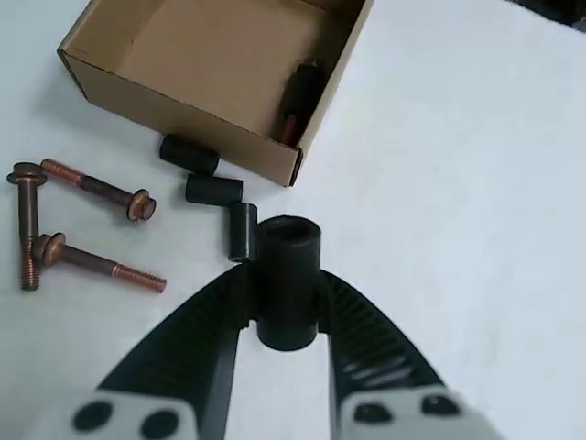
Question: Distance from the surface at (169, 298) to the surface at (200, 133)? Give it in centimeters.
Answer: I get 10.2 cm.

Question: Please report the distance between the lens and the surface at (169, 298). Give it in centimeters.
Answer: It's about 24.7 cm away.

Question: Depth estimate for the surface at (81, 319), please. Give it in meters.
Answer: Roughly 0.237 m.

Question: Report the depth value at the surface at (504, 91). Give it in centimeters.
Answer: About 32.7 cm.

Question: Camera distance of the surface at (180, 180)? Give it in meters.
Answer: Somewhere near 0.272 m.

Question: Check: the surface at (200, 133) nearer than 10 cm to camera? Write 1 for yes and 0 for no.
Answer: 0

